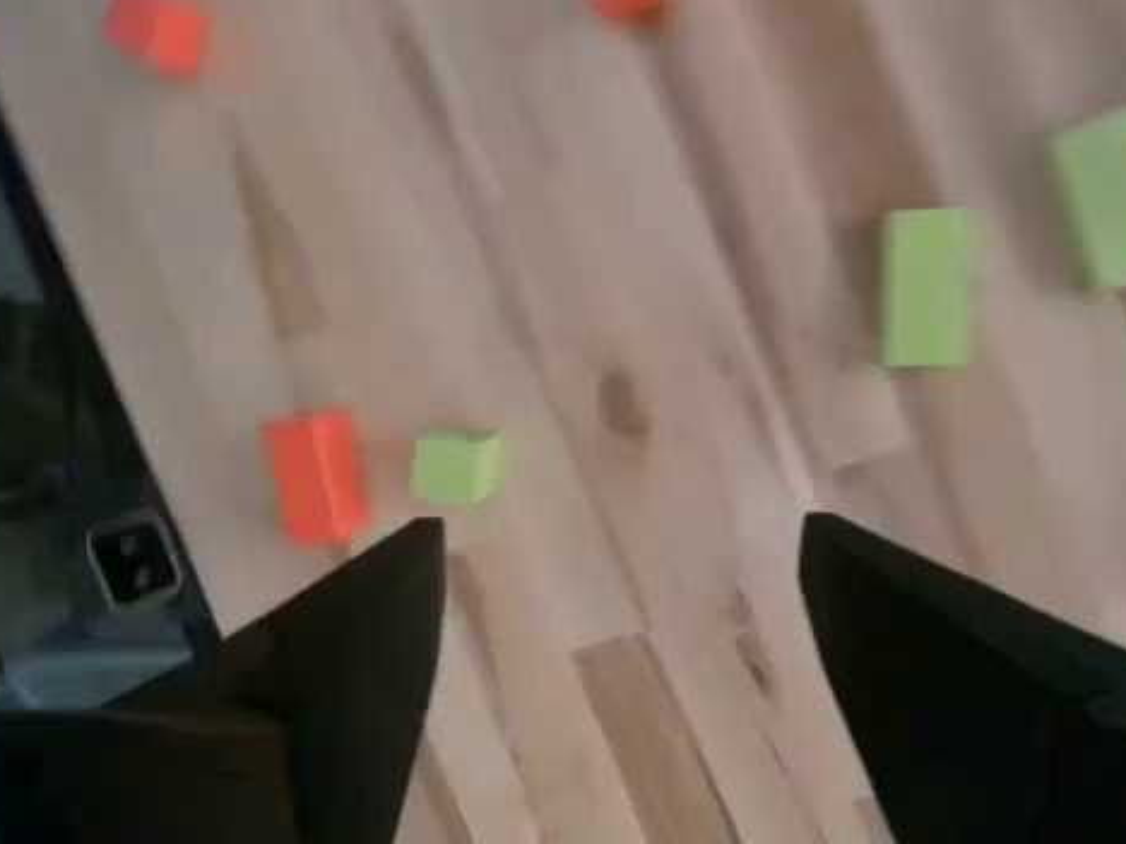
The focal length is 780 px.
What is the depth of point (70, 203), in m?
0.419
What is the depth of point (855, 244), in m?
0.326
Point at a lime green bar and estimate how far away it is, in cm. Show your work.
Position in the image: (455, 472)
Endpoints: (412, 468), (499, 468)
Span in the image = 499 - 412 = 87 px
Real span: about 3.9 cm
Depth = focal length * real span / span in the image = 780 * 3.9 / 87 = 35.0 cm
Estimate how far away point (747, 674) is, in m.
0.354
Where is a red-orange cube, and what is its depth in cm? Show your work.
Position in the image: (311, 443)
Endpoints: (306, 417), (332, 544)
Span in the image = sqrt((332 - 306)^2 + (544 - 417)^2) = 130 px
Real span: about 6.1 cm
Depth = focal length * real span / span in the image = 780 * 6.1 / 130 = 36.6 cm
